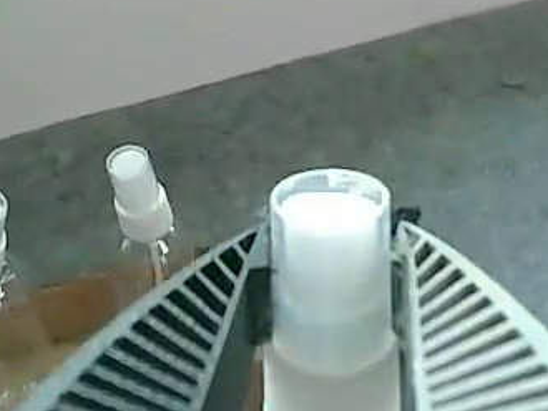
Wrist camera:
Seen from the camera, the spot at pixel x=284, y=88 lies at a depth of 56 cm.
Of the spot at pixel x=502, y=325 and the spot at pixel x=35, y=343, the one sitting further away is the spot at pixel x=35, y=343.
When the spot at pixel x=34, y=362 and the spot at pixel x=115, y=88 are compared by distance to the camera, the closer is the spot at pixel x=34, y=362.
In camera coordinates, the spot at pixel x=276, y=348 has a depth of 14 cm.
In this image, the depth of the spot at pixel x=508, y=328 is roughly 10 cm.
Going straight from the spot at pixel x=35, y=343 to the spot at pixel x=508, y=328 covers 33 cm.
